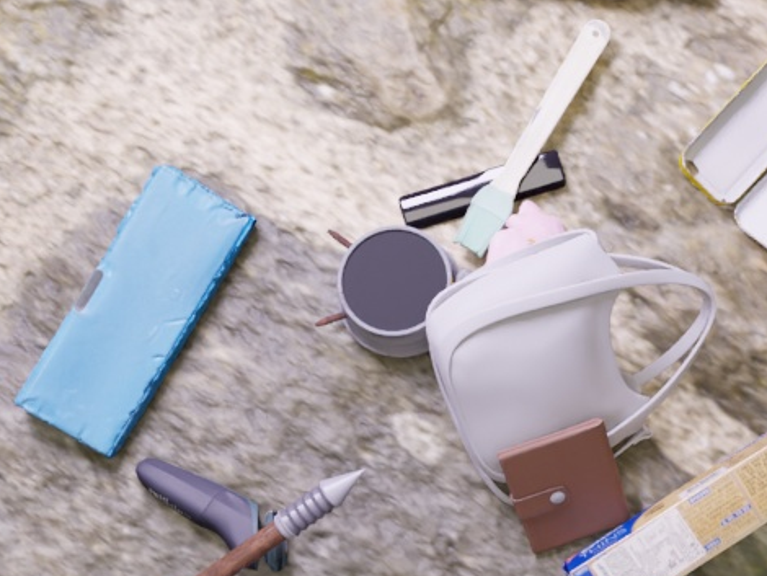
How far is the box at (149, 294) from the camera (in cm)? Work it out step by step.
Opposite edges: (208, 190), (62, 432)
Physical size: about 22.7 cm
Size in pixels = sqrt((208 - 62)^2 + (432 - 190)^2) = 283 px
Focal length: about 1500 px
Distance = focal length * physical size / size in pixels = 1500 * 22.7 / 283 = 120.3 cm
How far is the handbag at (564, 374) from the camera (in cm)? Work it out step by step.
Opposite edges: (447, 410), (712, 290)
Physical size: about 22.9 cm
Size in pixels = sqrt((712 - 447)^2 + (410 - 290)^2) = 291 px
Distance = focal length * physical size / size in pixels = 1500 * 22.9 / 291 = 118.0 cm
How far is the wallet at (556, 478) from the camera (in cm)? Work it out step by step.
Opposite edges: (512, 505), (619, 469)
Physical size: about 8.9 cm
Size in pixels = sqrt((619 - 512)^2 + (505 - 469)^2) = 113 px
Distance = focal length * physical size / size in pixels = 1500 * 8.9 / 113 = 118.1 cm
